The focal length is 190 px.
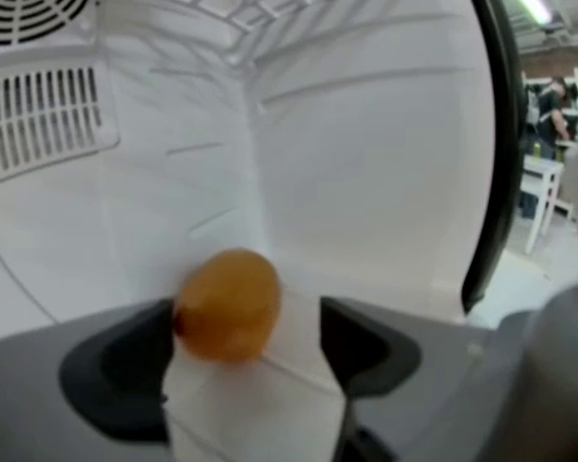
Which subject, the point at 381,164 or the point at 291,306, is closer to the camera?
the point at 381,164

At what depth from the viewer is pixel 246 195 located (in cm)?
17.8

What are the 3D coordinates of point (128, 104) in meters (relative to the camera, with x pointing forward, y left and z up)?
(0.069, 0.090, 0.073)

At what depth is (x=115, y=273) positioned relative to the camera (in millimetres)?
82

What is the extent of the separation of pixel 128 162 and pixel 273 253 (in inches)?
6.50

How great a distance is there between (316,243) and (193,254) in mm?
113

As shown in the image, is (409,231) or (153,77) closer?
(153,77)

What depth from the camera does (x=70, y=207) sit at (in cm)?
5.5

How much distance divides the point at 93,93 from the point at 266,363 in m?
0.20

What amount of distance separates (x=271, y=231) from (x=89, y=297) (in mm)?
168

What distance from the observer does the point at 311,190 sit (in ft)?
0.58

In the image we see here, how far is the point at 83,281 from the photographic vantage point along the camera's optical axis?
6.5cm

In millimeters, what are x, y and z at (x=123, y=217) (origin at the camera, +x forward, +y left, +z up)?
(83, 94, 6)

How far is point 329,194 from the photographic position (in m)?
0.17

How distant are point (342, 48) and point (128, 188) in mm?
179

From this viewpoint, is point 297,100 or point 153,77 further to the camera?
point 297,100

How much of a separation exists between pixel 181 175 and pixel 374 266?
173mm

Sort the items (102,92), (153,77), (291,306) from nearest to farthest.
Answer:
1. (102,92)
2. (153,77)
3. (291,306)

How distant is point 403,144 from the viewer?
12.6 cm

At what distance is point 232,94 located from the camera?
140 millimetres

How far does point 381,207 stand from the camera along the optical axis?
153 millimetres

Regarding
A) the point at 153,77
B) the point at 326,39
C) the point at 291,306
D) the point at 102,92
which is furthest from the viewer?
the point at 291,306

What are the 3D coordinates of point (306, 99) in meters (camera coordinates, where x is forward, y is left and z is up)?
(0.137, -0.019, 0.108)
